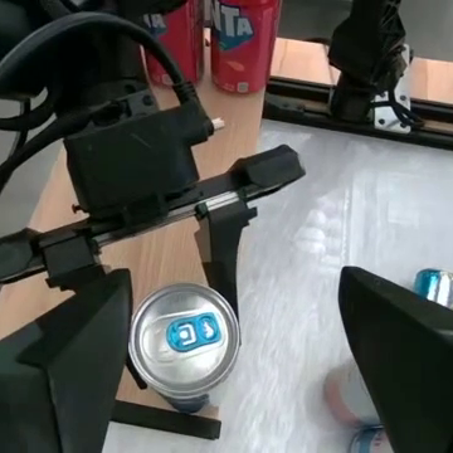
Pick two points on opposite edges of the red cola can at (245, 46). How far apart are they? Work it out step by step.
Real span ≈ 6.0 cm
Edge pixels: (212, 46), (273, 46)
Apparent span = 273 - 212 = 61 px
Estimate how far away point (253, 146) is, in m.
0.412
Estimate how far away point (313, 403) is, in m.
0.435
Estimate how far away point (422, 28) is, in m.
2.005
